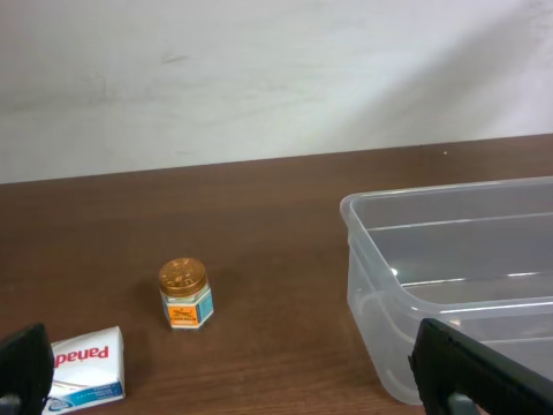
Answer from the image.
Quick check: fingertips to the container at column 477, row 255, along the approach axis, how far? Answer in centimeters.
20.5 centimeters.
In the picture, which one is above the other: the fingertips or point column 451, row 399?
The fingertips.
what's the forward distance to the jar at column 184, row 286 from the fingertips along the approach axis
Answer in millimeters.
165 millimeters.
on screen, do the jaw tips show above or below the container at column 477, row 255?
Below.
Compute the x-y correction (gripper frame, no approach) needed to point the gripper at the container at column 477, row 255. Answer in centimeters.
Right by 21.2 centimeters, then down by 10.8 centimeters.
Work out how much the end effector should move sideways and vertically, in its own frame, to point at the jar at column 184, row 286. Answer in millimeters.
Left by 40 millimeters, then down by 111 millimeters.
